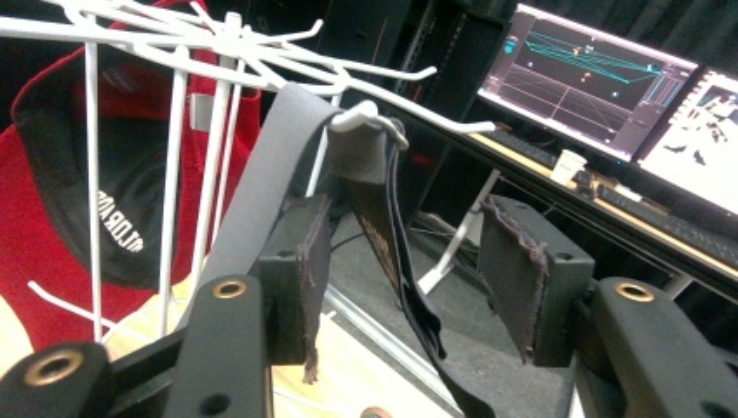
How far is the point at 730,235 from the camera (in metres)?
1.259

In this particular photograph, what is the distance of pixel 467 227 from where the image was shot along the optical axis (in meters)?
1.646

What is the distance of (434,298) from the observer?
1654mm

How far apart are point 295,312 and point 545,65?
5.092 ft

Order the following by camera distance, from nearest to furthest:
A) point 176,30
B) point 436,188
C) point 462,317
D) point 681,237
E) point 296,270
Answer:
point 296,270 < point 176,30 < point 681,237 < point 462,317 < point 436,188

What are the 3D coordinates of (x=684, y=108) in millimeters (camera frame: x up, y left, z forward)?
(322, -1009, 1192)

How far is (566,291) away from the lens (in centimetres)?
7.3

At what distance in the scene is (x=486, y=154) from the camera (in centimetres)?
103.6

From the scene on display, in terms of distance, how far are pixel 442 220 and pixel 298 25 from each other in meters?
1.245

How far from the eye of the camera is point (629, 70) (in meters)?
1.249

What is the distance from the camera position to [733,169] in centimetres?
115.7

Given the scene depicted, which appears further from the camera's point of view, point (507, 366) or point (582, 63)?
point (507, 366)

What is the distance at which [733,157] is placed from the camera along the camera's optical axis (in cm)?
115.2

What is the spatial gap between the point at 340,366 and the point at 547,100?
127.8 centimetres

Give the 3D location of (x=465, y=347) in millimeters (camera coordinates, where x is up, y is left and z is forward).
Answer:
(-535, -382, 1467)

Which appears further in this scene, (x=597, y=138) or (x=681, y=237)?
(x=597, y=138)

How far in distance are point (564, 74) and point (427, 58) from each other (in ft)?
2.348

